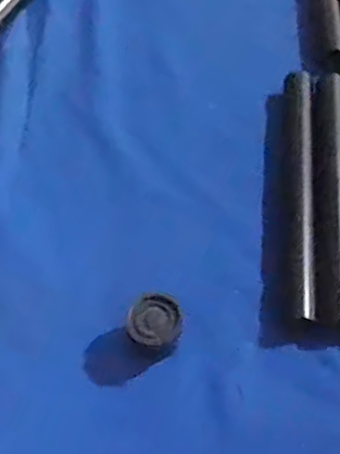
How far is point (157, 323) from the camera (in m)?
0.386
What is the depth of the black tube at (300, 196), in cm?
47.1
